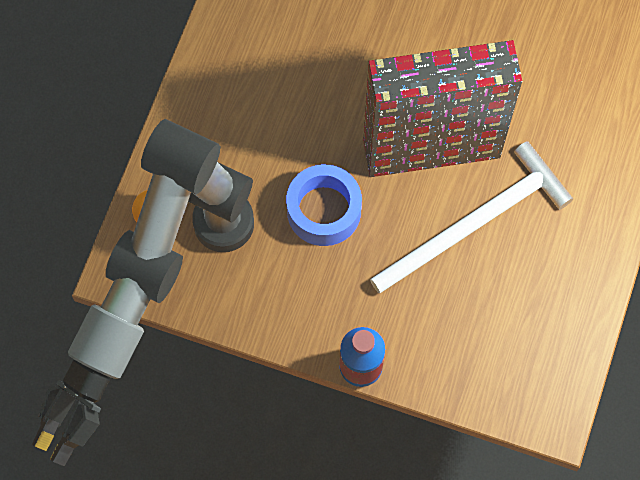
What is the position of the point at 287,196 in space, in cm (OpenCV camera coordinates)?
(-4.7, -6.3, 228.8)

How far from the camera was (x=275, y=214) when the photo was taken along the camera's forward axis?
233.0 cm

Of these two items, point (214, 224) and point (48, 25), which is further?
point (48, 25)

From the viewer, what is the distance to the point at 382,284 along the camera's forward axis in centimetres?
226.9

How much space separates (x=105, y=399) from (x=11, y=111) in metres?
0.667

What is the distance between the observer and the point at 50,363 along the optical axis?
3168 millimetres

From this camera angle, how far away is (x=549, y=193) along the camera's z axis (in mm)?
2321

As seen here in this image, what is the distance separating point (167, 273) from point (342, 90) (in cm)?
56.7

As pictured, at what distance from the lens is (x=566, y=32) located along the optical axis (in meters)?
2.429

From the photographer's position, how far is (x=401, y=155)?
228.5 cm

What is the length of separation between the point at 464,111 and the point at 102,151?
1326 millimetres

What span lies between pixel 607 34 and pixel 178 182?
843 millimetres

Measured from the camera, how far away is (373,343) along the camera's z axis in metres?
2.127

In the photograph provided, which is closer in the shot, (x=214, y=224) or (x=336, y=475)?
(x=214, y=224)

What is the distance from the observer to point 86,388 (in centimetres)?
194.0

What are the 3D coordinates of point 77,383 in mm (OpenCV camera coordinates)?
(-300, 178, 1952)

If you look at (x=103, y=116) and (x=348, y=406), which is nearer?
(x=348, y=406)
